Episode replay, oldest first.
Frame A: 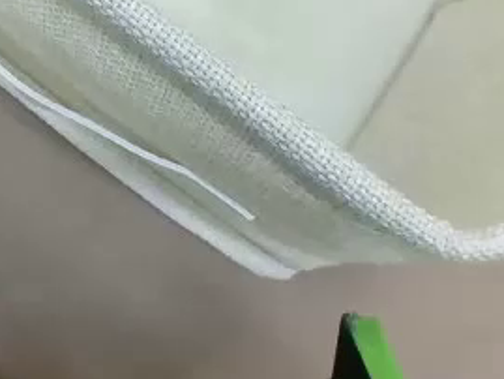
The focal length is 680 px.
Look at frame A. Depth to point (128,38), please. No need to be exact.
121 mm.
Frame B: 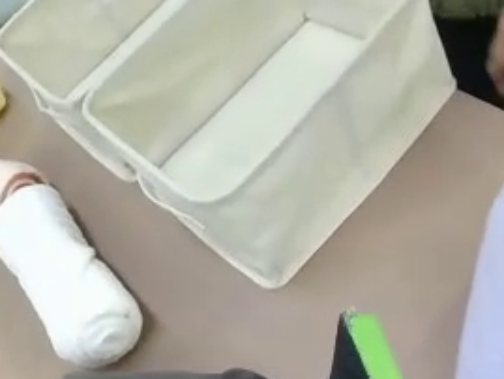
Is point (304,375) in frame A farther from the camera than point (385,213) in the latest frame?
No.
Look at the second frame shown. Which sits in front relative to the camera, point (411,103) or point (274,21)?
Point (411,103).
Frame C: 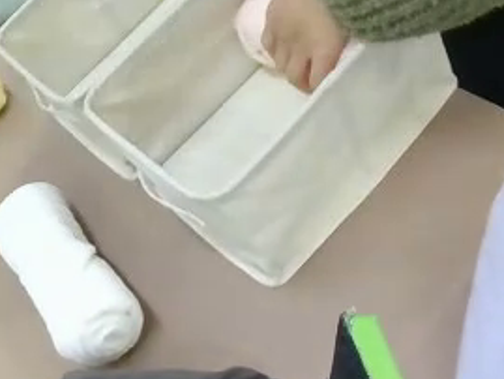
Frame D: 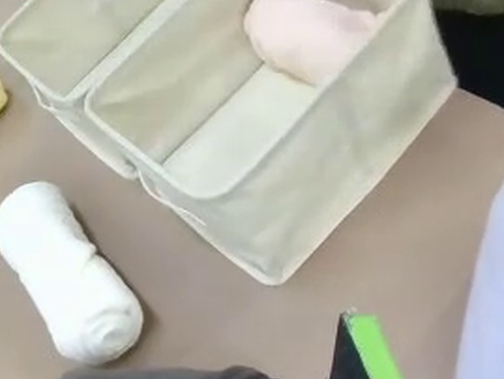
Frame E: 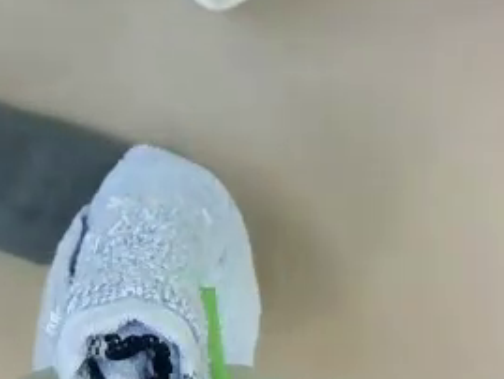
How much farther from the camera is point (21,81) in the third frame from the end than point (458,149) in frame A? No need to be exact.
741 mm.
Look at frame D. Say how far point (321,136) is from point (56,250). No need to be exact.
277 mm.
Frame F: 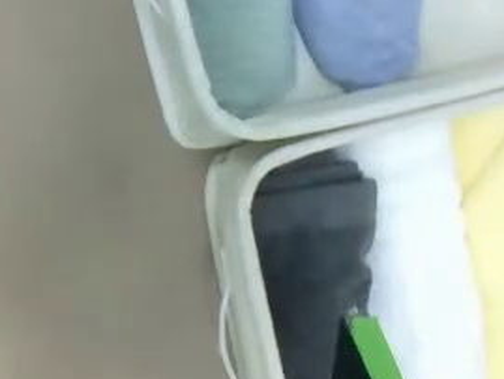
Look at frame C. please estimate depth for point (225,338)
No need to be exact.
602 mm.
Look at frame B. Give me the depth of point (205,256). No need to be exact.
658 mm.
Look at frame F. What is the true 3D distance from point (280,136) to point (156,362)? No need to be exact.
205 mm.
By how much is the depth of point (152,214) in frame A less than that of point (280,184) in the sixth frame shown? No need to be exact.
85 mm.
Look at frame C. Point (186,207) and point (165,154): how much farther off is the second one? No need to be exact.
171 mm.
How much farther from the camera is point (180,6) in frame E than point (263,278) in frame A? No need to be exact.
153 mm.
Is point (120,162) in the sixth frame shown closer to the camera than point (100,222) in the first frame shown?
No.
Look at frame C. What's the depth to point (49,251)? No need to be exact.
635 mm.
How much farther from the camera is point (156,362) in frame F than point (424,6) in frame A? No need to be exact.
134 mm.
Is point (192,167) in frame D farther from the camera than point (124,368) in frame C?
Yes.
